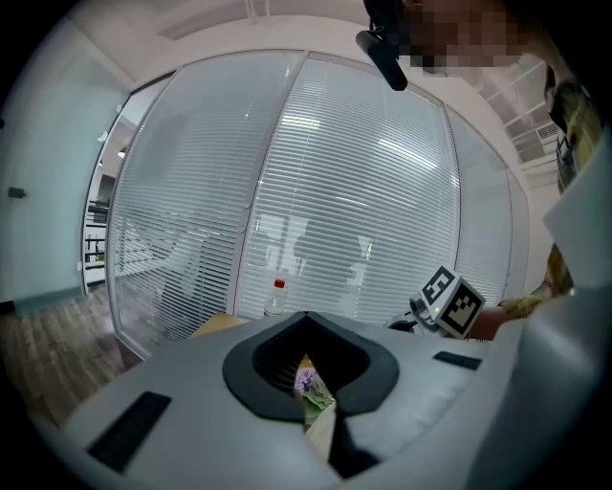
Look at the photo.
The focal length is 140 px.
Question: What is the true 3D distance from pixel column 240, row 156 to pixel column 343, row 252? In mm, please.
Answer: 596mm

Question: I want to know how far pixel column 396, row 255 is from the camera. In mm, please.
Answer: 576mm

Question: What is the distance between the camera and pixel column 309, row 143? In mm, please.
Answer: 550mm

